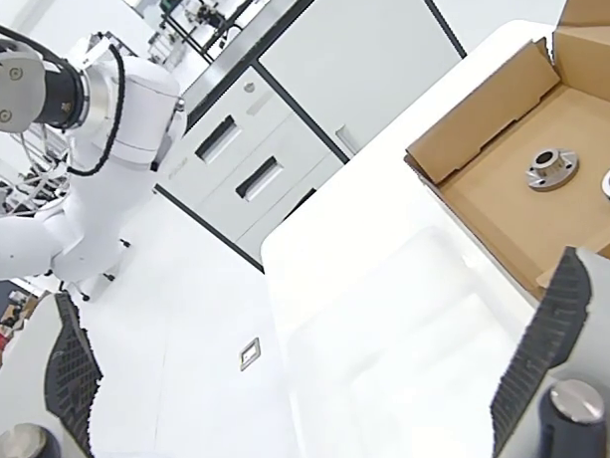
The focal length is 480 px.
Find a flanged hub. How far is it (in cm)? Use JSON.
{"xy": [550, 169], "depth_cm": 50.4}
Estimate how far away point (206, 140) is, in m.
1.065
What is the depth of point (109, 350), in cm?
343.5
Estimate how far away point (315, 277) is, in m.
0.730
